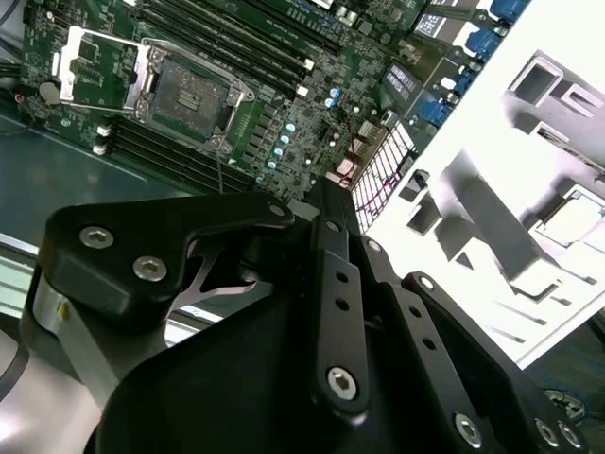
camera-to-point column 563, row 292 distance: 462 mm
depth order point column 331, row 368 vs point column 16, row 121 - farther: point column 16, row 121
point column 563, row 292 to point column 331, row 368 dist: 513 mm
